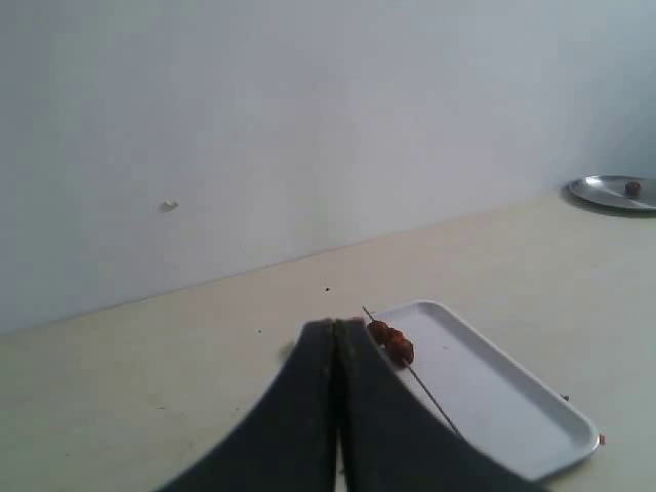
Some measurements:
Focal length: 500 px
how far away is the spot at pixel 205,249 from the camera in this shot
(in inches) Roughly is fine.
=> 28 inches
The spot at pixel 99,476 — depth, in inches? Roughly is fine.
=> 16 inches
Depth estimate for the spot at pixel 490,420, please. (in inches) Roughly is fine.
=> 18 inches
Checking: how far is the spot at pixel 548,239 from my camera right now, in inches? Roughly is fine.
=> 32 inches
